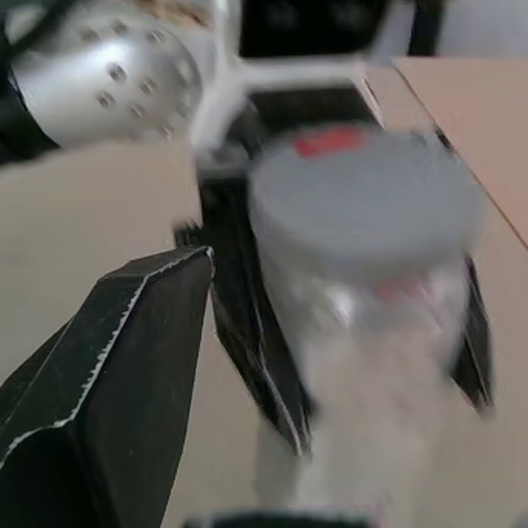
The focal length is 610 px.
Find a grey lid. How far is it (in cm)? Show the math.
Position in the image: (359, 202)
Endpoints: (249, 186), (479, 221)
Apparent size = √((479 − 249)² + (221 − 186)²) = 233 px
True size ≈ 4.9 cm
Depth = focal length × true size / apparent size = 610 × 4.9 / 233 = 12.8 cm
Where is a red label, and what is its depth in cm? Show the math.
Position in the image: (339, 139)
Endpoints: (296, 149), (367, 134)
Apparent size = √((367 − 296)² + (149 − 134)²) = 73 px
True size ≈ 1.8 cm
Depth = focal length × true size / apparent size = 610 × 1.8 / 73 = 15.0 cm
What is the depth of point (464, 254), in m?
0.13
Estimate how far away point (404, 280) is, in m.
0.12
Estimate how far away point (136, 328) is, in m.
0.07
